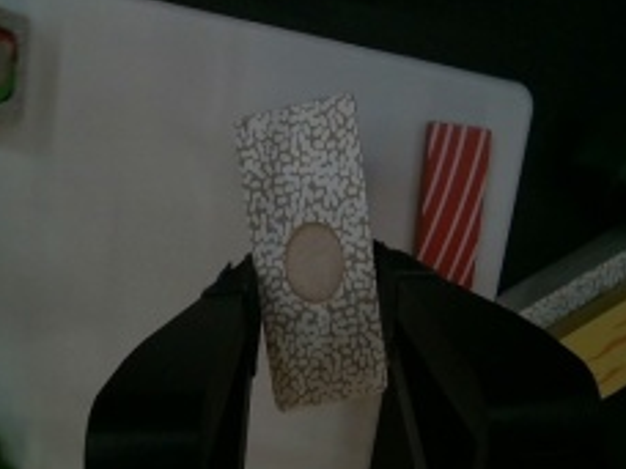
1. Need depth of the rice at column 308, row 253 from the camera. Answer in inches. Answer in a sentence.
From the lens, the rice at column 308, row 253 is about 5.0 in away.
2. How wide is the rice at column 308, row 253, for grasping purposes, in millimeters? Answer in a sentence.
Edge to edge, the rice at column 308, row 253 spans 35 mm.
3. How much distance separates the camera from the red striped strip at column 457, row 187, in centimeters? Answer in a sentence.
The red striped strip at column 457, row 187 has a depth from the camera of 18.9 cm.
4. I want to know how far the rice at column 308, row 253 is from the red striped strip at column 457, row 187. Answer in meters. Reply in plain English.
Straight-line distance, the rice at column 308, row 253 to the red striped strip at column 457, row 187: 0.094 m.
